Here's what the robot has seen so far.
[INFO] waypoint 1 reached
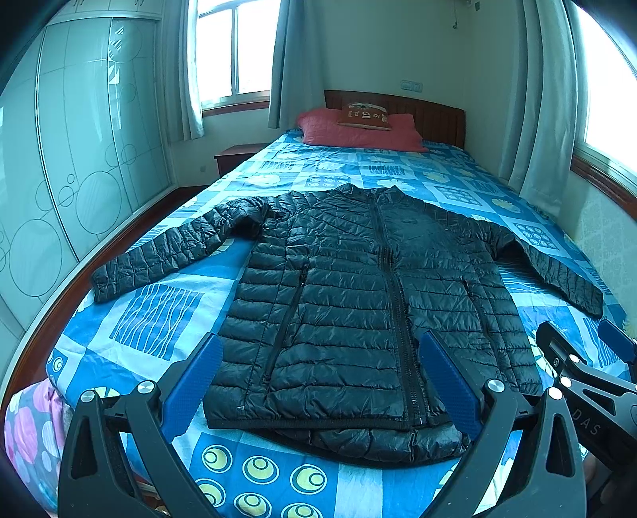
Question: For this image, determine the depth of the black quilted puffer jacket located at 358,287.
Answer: 15.5 inches.

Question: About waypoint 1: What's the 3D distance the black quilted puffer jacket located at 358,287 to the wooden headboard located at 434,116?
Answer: Around 75.1 inches, point to point.

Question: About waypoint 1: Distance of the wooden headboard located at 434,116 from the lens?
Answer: I'd say 60.9 inches.

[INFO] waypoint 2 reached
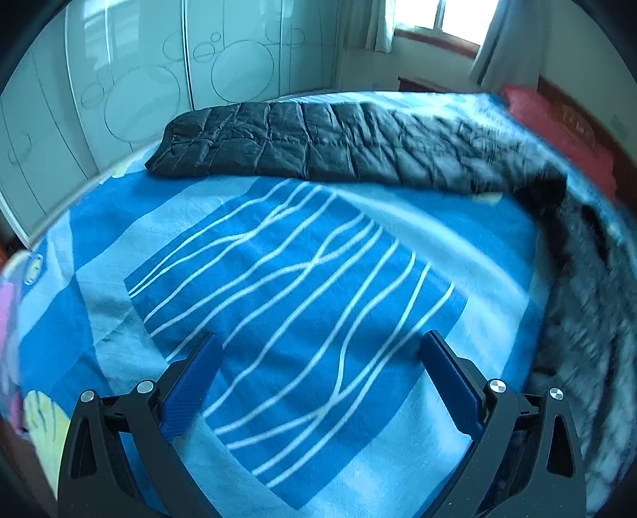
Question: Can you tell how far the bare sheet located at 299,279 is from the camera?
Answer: 5.1 inches from the camera.

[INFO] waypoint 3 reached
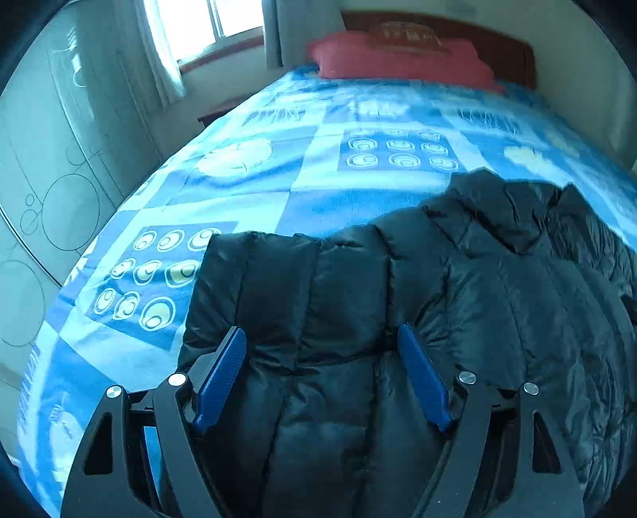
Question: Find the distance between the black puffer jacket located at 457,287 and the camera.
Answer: I'd say 4.9 inches.

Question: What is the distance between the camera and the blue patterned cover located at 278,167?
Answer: Estimated at 11.1 inches.

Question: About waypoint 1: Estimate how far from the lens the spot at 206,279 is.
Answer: I'd say 16.7 inches.

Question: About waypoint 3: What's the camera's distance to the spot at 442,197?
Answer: About 7.0 inches.

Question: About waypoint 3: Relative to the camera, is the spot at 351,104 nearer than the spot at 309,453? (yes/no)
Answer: No

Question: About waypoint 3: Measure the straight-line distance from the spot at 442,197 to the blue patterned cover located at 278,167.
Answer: ~7.7 inches

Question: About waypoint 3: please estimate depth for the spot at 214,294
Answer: The camera is 4.7 inches from the spot at 214,294.

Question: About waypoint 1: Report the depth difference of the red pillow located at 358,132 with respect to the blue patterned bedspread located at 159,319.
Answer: By about 42.0 inches.

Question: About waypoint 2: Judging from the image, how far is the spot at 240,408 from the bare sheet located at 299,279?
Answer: It's about 2.9 inches.

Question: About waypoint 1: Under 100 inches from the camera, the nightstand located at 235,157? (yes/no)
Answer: Yes

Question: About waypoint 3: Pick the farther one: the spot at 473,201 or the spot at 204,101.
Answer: The spot at 204,101 is deeper.

